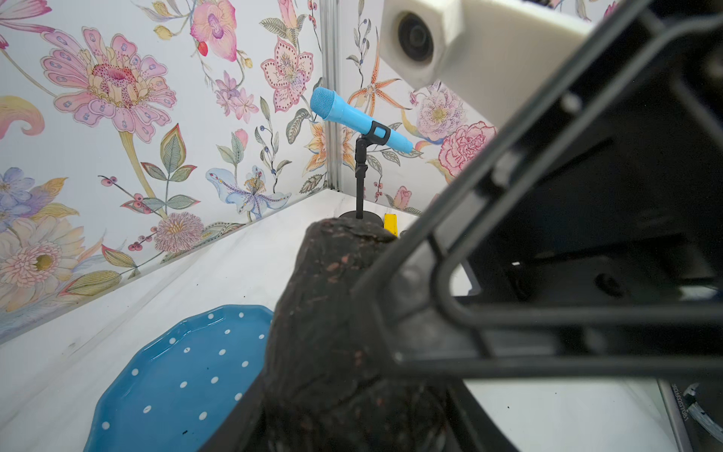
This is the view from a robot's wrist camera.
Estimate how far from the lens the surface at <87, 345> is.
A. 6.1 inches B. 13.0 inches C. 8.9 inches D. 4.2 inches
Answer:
B
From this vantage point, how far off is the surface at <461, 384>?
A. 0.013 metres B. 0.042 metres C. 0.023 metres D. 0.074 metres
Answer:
D
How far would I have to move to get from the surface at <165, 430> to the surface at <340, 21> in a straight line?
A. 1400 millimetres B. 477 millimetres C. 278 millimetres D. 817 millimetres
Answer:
D
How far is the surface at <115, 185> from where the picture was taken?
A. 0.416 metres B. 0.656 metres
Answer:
A
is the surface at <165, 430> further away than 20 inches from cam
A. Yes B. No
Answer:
B
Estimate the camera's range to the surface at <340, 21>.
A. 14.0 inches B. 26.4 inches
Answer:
B
